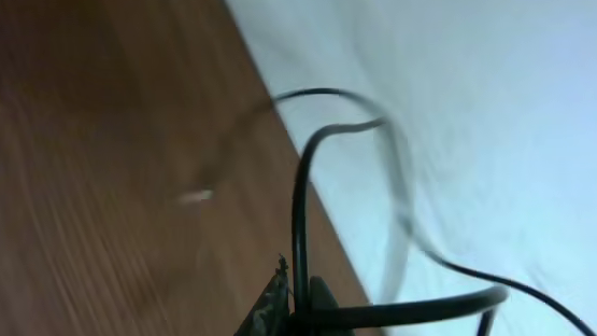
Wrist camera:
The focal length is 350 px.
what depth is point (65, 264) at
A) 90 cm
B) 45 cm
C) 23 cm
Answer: C
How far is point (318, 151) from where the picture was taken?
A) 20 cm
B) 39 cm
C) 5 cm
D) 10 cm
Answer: B
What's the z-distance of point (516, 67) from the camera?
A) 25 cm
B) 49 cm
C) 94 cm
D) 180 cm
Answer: A
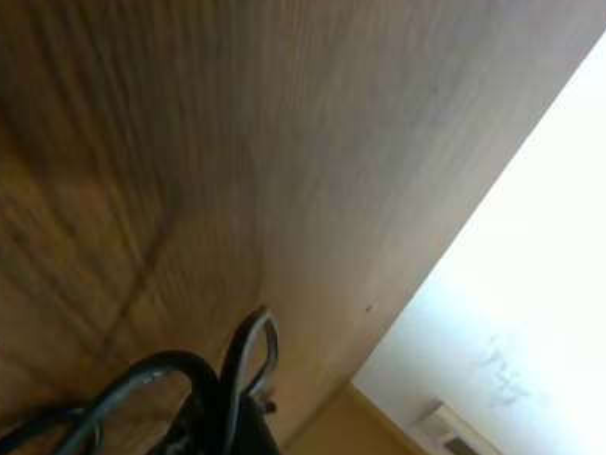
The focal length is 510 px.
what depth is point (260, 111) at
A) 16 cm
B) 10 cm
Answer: B
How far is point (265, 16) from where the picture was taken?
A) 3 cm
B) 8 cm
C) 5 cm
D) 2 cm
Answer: B
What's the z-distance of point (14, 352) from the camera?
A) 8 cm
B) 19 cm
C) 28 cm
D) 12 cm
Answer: A
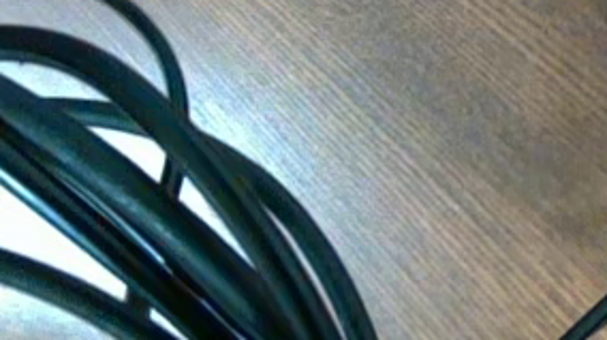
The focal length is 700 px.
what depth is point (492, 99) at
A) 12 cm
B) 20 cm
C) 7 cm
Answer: B
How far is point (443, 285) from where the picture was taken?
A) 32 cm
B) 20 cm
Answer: B
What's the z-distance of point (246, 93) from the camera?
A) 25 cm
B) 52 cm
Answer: A
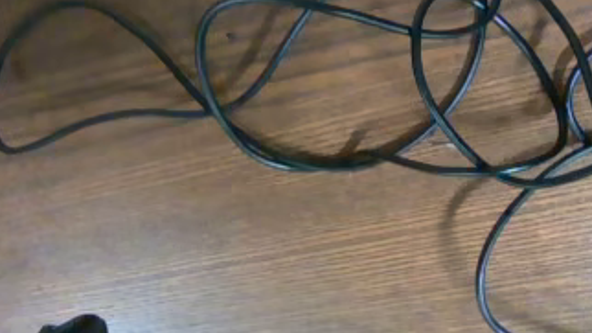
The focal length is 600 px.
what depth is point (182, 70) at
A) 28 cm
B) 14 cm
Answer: A
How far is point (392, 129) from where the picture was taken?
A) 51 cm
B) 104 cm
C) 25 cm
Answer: C
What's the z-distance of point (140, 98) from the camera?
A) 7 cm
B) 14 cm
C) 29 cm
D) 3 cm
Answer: C
